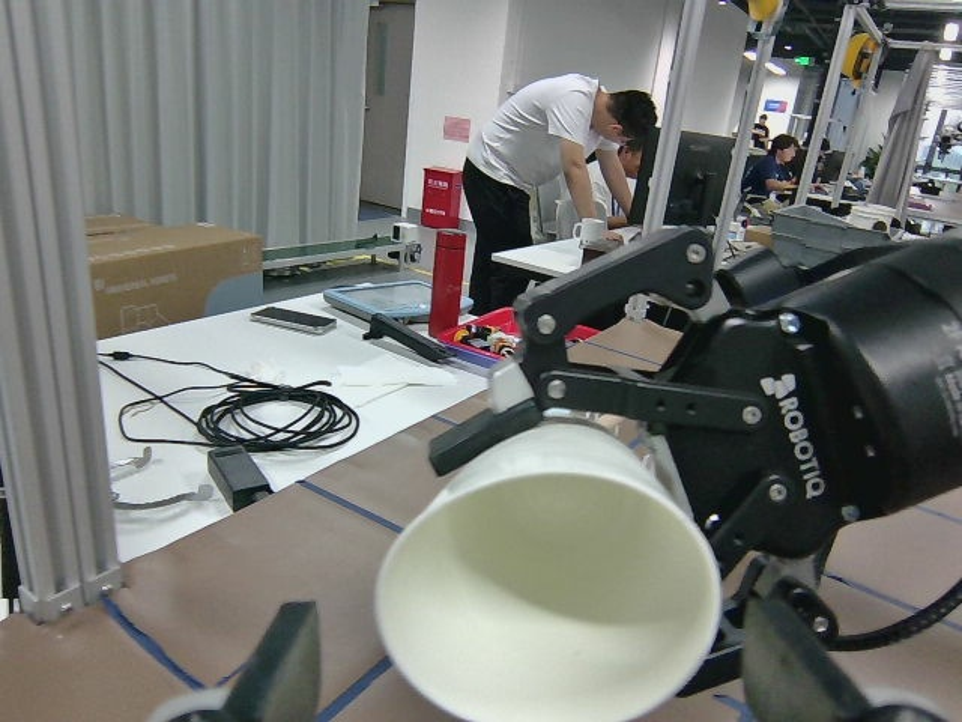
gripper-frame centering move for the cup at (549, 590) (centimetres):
right 0.8 and down 2.4
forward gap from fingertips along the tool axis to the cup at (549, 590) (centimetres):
6.6
